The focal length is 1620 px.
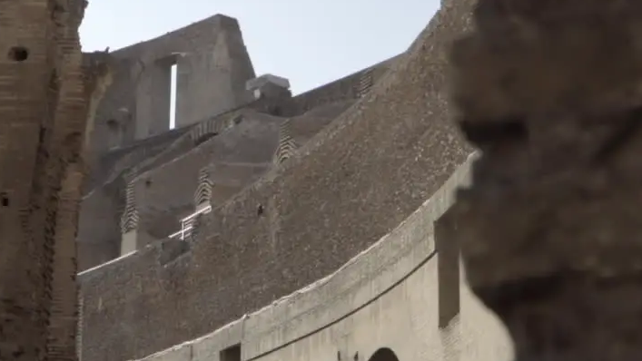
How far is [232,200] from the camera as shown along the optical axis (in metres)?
22.7

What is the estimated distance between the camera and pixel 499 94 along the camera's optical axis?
216cm

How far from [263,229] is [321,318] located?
162 inches

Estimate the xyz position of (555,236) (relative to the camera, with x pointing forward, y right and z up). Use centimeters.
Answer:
(207, 30, -7)

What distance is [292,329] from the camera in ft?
59.6

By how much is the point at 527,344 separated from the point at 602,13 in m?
0.44

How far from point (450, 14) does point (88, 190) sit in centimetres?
2167

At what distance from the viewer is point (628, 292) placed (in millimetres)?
2020

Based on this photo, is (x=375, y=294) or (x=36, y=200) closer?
(x=36, y=200)

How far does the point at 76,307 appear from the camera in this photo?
13.8 m

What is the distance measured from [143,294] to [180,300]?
1304 mm

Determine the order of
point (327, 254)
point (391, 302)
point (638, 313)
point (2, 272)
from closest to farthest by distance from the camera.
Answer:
point (638, 313)
point (2, 272)
point (391, 302)
point (327, 254)

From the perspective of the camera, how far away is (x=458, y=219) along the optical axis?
219 cm

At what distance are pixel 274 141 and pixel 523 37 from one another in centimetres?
2979

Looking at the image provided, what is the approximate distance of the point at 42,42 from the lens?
11.5m

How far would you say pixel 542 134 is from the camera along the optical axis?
2.13 meters

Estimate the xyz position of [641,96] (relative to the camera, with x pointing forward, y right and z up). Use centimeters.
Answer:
(207, 41, 11)

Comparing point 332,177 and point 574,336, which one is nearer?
point 574,336

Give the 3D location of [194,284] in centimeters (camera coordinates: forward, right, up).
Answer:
(2306, -180, -148)

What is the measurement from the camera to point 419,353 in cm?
1403

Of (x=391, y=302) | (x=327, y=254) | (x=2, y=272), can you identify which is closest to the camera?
(x=2, y=272)

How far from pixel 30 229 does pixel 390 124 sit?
23.0ft

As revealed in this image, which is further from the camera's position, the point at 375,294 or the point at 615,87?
the point at 375,294
